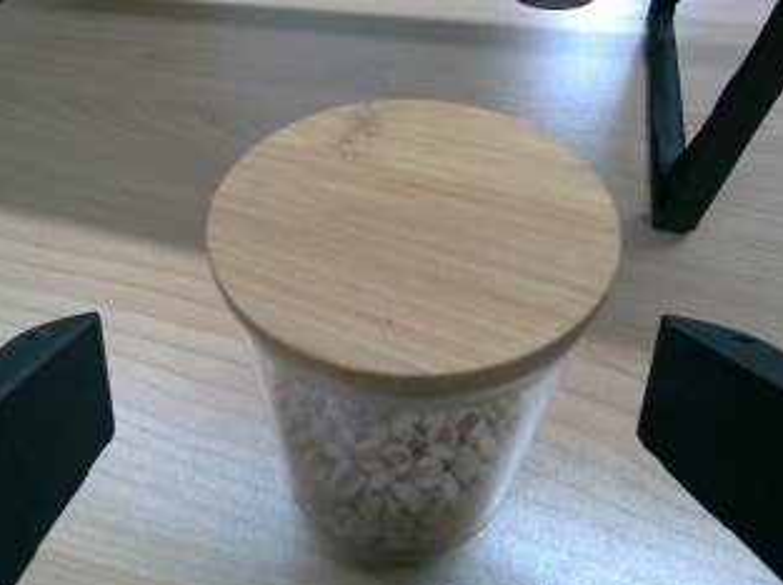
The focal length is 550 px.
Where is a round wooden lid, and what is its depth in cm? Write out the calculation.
Position in the image: (416, 226)
Endpoints: (208, 247), (619, 247)
Size in pixels = 619 - 208 = 411 px
Real size ~ 7.7 cm
Distance from the camera = focal length * real size / size in pixels = 550 * 7.7 / 411 = 10.3 cm
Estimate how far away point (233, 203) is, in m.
0.114
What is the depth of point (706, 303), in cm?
20.5
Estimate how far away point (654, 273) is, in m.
0.216
